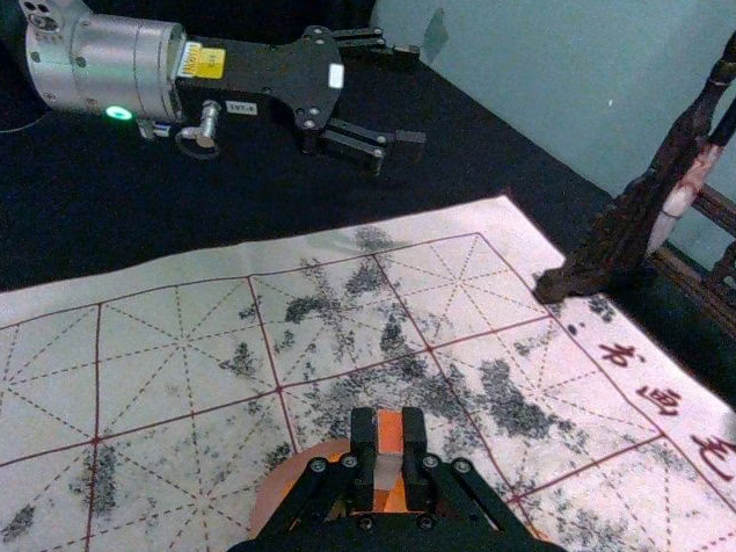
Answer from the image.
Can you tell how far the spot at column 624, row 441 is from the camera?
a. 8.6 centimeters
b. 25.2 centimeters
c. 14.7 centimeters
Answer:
b. 25.2 centimeters
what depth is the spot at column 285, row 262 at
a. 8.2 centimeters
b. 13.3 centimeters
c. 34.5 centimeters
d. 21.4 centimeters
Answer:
c. 34.5 centimeters
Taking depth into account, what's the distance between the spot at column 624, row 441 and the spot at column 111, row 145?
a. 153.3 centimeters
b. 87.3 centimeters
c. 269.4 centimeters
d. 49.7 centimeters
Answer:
d. 49.7 centimeters
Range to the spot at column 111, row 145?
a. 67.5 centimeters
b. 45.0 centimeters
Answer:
b. 45.0 centimeters
